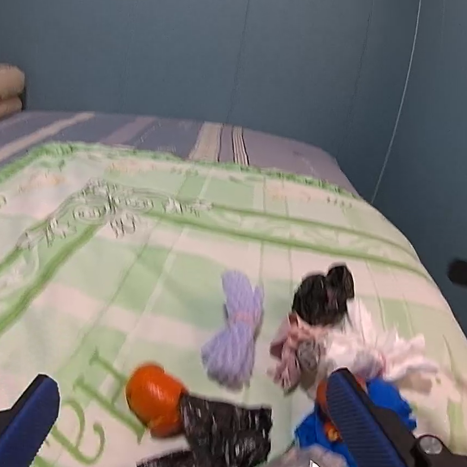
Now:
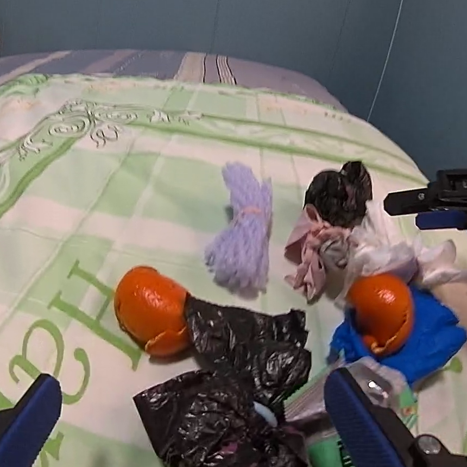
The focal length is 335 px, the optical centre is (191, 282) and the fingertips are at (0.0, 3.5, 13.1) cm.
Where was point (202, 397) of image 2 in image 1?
out of view
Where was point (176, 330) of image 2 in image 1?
[172, 417]
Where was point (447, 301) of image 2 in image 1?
[410, 392]
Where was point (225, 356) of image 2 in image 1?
[207, 438]
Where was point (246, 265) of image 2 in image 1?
[232, 365]
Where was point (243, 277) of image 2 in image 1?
[230, 374]
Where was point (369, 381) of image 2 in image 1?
[311, 464]
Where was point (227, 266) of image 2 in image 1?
[217, 365]
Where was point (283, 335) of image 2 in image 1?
[254, 424]
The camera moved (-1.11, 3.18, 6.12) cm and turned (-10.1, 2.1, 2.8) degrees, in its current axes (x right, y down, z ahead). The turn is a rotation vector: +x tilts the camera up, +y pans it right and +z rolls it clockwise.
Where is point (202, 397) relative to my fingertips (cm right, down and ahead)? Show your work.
Match in image 1: out of view, so can't triangulate
Estimated depth ~ 14.0 cm
Right of the camera ~ 0.5 cm
Down from the camera ~ 5.0 cm
From the fingertips = (right, down, depth) - fingertips = (0.5, 5.0, 14.0) - (0.0, 3.5, 13.1) = (0.5, 1.5, 0.9) cm
Would the fingertips close on that exact spot? maybe
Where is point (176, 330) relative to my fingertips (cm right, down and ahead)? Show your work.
Match in image 1: (172, 417)
Lens distortion: too large to triangulate
Estimated depth ~ 19.0 cm
Right of the camera = (x - centre x) * depth / focal length = (176 - 191) * 19.0 / 335 = -0.9 cm
Down from the camera = (y - centre y) * depth / focal length = (330 - 282) * 19.0 / 335 = 2.7 cm
From the fingertips = (right, down, depth) - fingertips = (-0.9, 2.7, 19.0) - (0.0, 3.5, 13.1) = (-0.9, -0.8, 5.9) cm
Would the fingertips close on that exact spot? no
